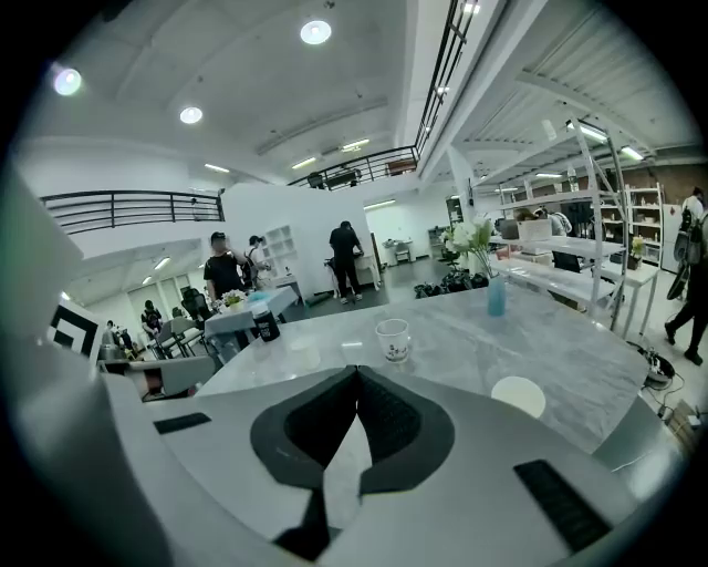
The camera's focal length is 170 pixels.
Which of these is closer to the viewer: pixel [319, 191] or pixel [502, 193]?
=> pixel [502, 193]
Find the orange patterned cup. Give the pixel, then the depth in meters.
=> not in view
Quick one: depth of pixel [309, 267]?
=> 3.89 meters
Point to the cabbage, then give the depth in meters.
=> can't see any cabbage
